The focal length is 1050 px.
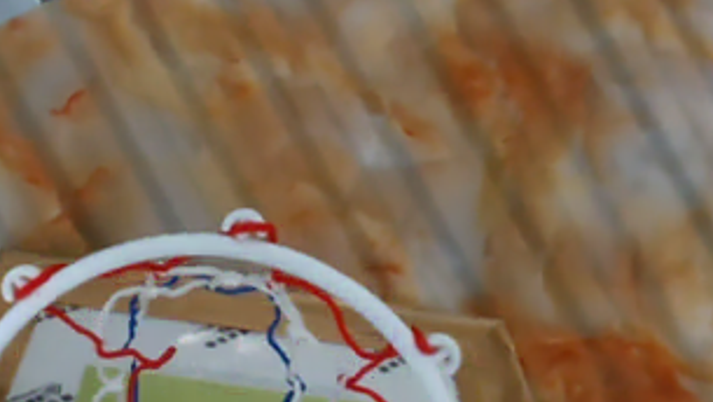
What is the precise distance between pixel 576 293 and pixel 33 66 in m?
0.30

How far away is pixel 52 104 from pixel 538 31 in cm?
25.0

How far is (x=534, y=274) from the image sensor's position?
55.5 cm

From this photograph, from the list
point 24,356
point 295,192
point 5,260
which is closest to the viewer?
point 24,356

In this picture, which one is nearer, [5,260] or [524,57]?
[5,260]

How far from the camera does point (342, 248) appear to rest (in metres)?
0.54

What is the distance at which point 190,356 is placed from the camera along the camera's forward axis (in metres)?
0.48

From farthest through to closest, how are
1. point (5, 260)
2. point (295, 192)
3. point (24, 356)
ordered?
point (295, 192) > point (5, 260) > point (24, 356)

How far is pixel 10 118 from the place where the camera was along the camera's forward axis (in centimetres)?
51.8

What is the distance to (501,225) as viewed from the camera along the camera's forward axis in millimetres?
552

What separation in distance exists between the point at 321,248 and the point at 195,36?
0.13 m

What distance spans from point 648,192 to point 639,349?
80mm

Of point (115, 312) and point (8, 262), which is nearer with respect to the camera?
point (115, 312)

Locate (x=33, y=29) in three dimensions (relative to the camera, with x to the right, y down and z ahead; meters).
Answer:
(-0.162, -0.087, 0.519)

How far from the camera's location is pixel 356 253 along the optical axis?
54.3 cm

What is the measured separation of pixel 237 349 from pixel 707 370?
0.807 ft

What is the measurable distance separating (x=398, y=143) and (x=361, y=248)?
0.06 m

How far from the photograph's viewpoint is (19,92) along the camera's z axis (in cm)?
51.9

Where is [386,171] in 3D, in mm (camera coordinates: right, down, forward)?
(15, -15, 544)

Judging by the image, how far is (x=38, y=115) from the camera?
52.0 cm

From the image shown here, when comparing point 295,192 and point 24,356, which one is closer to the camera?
point 24,356

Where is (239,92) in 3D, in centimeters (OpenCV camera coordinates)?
(-5.9, -5.5, 53.4)

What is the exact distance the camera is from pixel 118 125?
52.6cm
